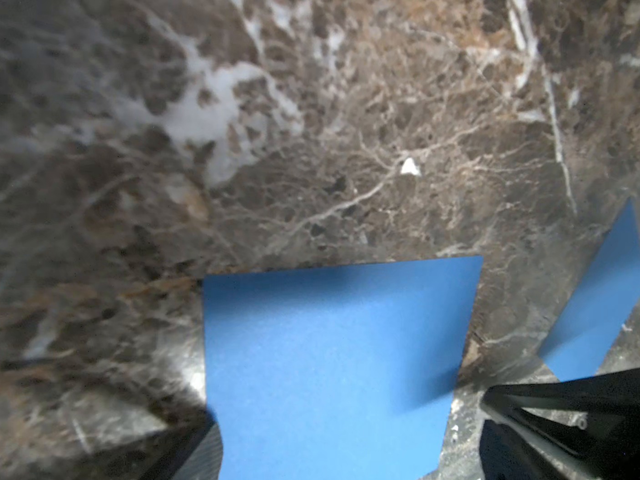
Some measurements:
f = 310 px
**From the tips of the fingers, how far is it to the blue paper @ x=334, y=348 (mm)? Leave out the unit.**
28

